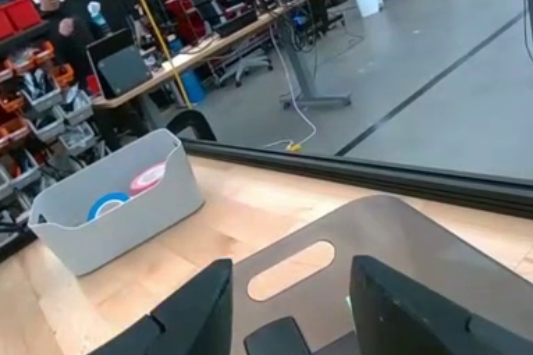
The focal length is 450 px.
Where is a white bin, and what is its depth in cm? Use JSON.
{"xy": [85, 242], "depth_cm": 50.2}
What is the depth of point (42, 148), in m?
2.26
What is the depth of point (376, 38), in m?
4.28
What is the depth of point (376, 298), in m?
0.09
